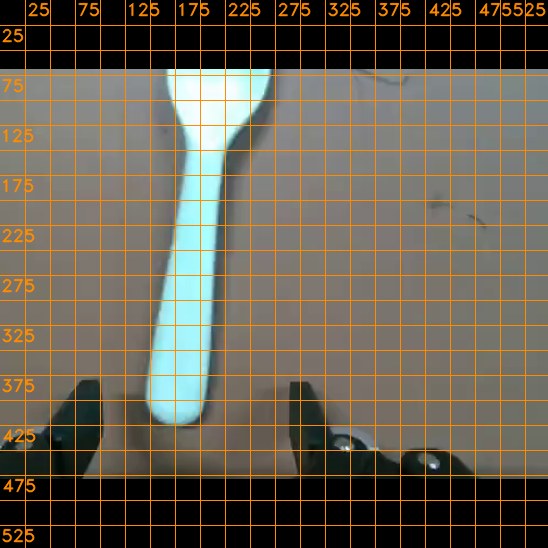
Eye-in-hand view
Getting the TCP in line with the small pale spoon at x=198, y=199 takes 0.1cm right and 7.1cm up.
